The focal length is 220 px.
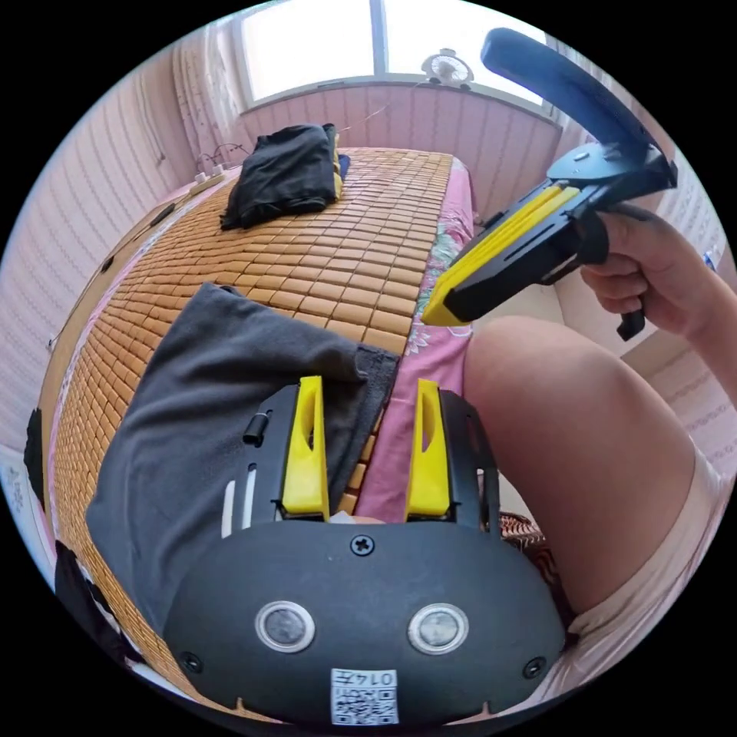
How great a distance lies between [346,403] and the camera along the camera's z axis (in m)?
0.143

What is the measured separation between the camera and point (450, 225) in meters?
0.287

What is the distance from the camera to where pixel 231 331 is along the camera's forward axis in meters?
0.162

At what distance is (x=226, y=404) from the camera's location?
0.446 ft

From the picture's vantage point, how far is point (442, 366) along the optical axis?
6.97 inches

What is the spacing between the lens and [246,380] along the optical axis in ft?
0.479

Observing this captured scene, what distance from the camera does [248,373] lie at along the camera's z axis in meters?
0.145

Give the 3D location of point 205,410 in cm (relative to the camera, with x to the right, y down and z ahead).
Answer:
(-12.7, 2.6, 13.3)

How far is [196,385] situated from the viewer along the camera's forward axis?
0.463 feet

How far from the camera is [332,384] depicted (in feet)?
0.485
